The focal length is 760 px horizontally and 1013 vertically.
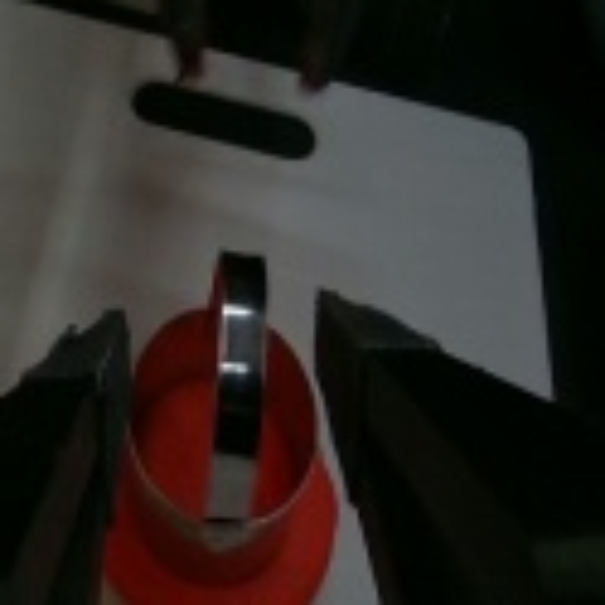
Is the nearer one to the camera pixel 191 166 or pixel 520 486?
pixel 520 486

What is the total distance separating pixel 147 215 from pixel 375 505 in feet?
0.63

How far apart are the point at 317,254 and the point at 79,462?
207mm

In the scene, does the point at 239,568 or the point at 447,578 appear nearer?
the point at 447,578

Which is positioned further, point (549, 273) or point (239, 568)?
point (549, 273)

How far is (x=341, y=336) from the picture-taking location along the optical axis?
13.0 cm

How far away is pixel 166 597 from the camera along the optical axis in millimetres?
218

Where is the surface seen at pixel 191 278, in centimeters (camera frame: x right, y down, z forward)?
(-4.2, -0.7, 28.2)

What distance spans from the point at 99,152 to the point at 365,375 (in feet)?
0.70

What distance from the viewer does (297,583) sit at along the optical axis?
0.750 feet

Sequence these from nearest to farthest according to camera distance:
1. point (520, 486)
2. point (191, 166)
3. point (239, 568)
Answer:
1. point (520, 486)
2. point (239, 568)
3. point (191, 166)

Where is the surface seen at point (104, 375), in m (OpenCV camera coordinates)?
(-0.031, 0.008, 0.114)

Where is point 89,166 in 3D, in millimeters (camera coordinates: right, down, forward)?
(-87, -41, 299)

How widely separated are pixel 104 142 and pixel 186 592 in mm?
150

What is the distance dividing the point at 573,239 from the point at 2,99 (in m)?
0.24

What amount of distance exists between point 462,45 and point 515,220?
0.281 feet

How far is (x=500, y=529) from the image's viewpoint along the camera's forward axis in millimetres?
82

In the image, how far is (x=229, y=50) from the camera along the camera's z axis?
1.143 feet

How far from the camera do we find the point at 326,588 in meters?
0.24

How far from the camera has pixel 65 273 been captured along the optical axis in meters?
0.27

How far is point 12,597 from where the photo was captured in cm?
6.9

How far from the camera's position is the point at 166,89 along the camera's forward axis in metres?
0.33

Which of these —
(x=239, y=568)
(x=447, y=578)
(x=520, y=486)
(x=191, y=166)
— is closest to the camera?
(x=520, y=486)
